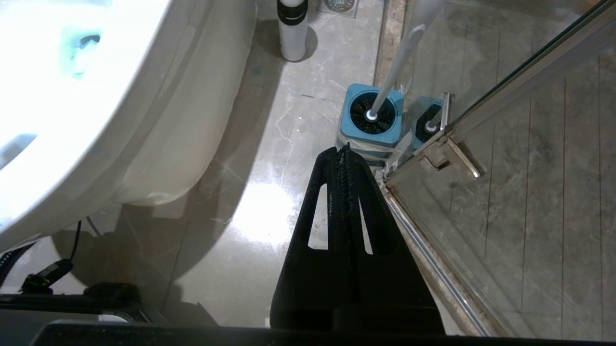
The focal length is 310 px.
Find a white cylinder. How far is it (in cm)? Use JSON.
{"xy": [293, 29], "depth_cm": 63.0}
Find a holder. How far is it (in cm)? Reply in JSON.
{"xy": [372, 116], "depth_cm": 53.2}
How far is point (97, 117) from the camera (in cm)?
26.2
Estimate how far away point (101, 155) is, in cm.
27.8
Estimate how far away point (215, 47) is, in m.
0.514
